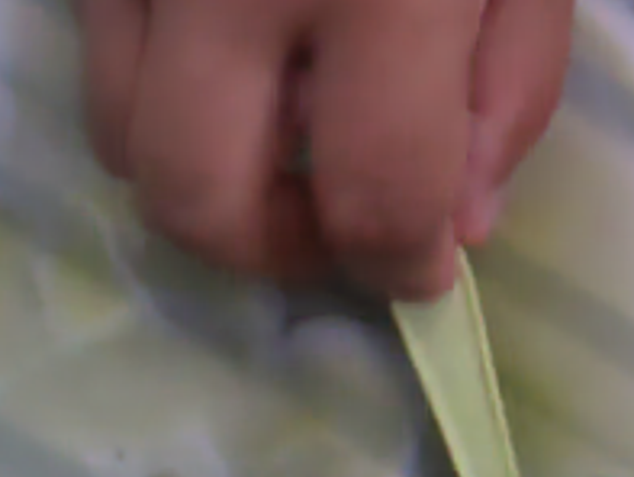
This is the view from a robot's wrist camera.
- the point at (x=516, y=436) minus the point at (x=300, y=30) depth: 71 mm
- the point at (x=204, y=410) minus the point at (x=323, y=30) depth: 73 mm
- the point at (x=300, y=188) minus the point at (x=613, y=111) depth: -45 mm
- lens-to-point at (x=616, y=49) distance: 293 mm
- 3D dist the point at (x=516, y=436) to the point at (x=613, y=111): 69 mm
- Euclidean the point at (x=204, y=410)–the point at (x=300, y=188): 66 mm
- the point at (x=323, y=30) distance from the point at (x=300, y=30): 4 mm
